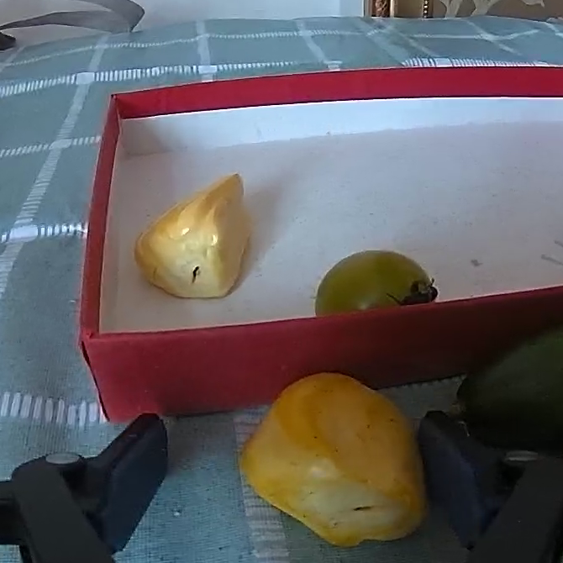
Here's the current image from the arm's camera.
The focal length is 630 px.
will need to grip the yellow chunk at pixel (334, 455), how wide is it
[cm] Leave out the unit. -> 4.4
